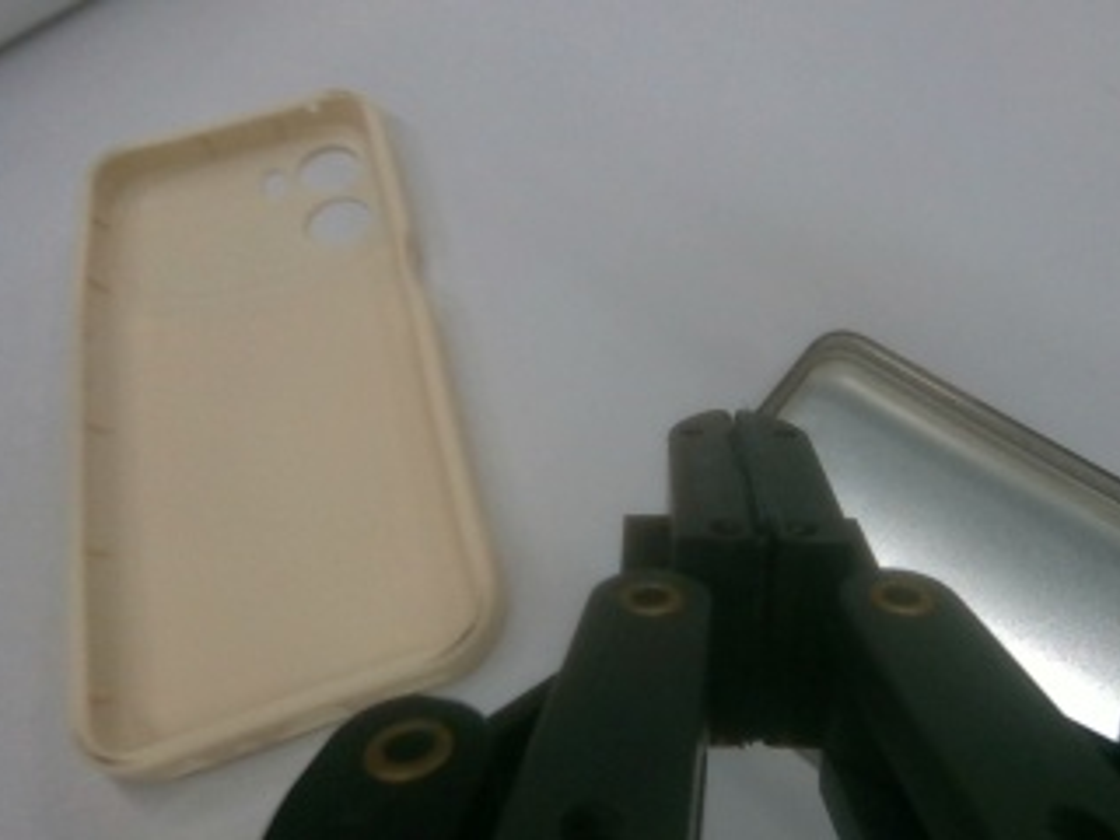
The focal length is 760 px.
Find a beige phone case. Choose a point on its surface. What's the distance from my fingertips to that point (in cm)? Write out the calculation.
Where the fingertips would meet: pixel (721, 463), depth ≈ 11.2 cm
Beige phone case: pixel (288, 582), depth ≈ 15.7 cm
Ahead = object depth - fingertip depth = 15.7 - 11.2 = 4.5 cm
Right of the fingertips ≈ -8.6 cm
Down from the fingertips ≈ 2.7 cm
Distance = √(ahead² + right² + down²) = √(4.5² + (-8.6)² + 2.7²) = 10.1 cm
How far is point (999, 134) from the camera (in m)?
0.21
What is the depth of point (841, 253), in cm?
19.3
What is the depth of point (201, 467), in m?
0.17
